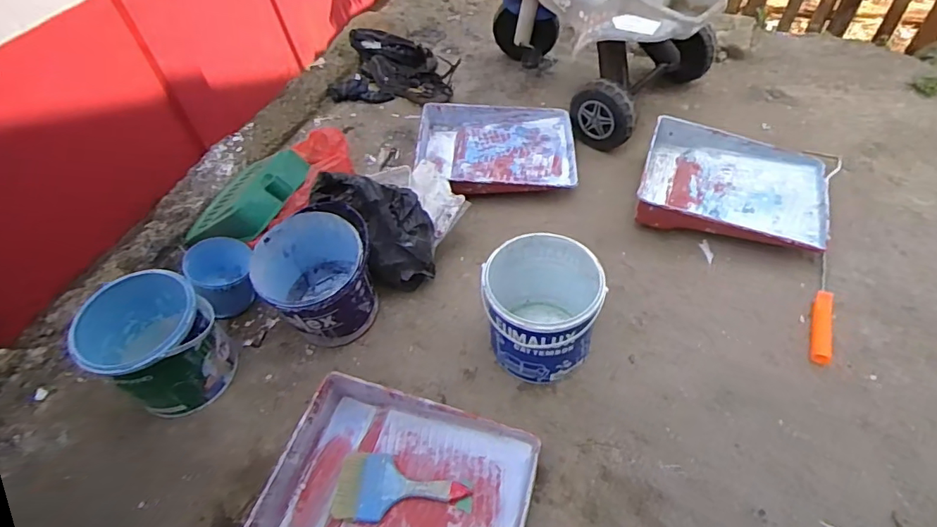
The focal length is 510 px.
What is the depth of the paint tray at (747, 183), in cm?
111.0
